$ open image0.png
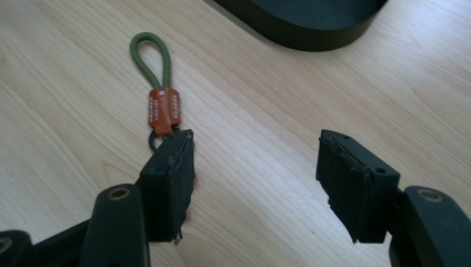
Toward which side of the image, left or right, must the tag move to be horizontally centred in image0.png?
right

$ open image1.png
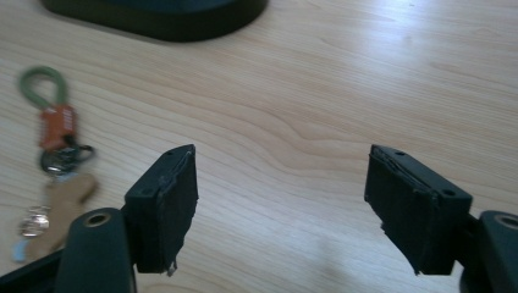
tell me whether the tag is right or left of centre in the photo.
left

